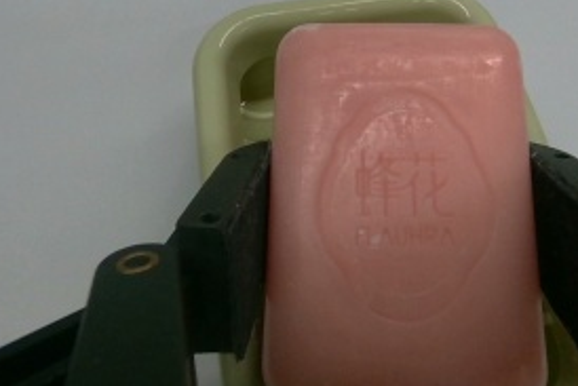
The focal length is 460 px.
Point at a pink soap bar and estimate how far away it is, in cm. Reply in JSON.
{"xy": [403, 306], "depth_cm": 7.2}
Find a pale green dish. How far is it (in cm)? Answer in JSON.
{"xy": [239, 47], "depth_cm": 12.6}
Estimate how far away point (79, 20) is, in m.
0.16
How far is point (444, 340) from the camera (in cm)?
7.1
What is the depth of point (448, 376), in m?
0.07
